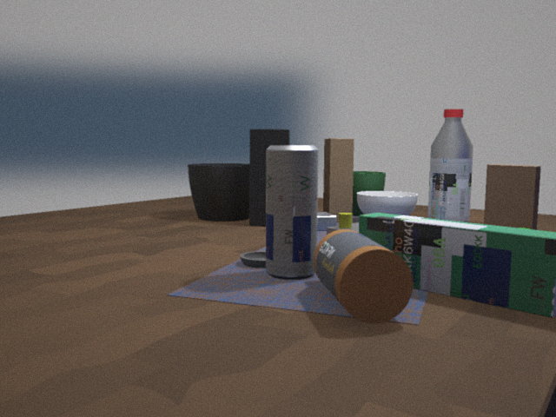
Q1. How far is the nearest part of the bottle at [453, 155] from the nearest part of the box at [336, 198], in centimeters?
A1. 13

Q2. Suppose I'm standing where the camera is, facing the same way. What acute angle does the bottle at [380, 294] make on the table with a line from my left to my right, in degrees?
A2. 82

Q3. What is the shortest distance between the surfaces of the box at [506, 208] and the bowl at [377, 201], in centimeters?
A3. 17

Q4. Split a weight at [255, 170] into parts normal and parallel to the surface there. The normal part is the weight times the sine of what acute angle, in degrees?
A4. 0

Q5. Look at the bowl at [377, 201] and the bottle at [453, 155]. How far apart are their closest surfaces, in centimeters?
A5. 2

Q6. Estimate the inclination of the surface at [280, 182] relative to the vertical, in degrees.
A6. 0

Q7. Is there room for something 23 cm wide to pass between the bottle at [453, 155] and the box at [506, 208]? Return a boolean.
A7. False

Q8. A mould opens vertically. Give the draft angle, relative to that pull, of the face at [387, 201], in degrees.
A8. 6

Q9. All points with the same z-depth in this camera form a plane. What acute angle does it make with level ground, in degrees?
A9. 83

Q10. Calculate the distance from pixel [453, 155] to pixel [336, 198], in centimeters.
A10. 21

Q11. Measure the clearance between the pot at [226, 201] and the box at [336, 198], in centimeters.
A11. 12

